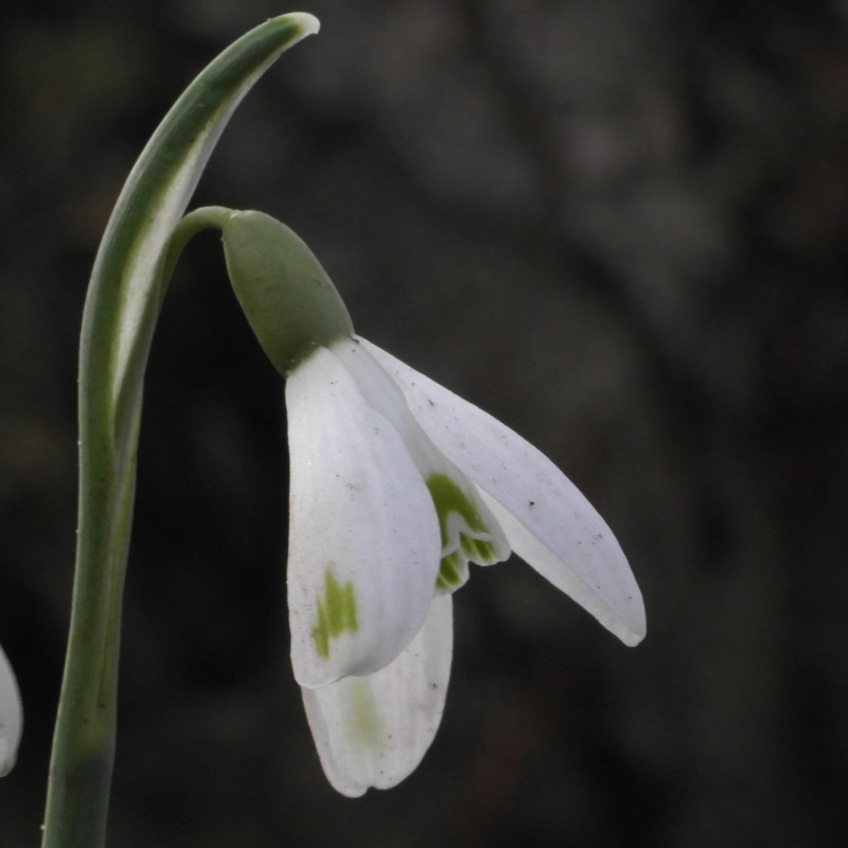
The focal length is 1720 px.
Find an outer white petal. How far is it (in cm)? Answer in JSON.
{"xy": [352, 529], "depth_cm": 10.8}
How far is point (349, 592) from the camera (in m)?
0.106
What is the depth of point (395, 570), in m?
0.107
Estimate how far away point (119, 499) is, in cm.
12.0
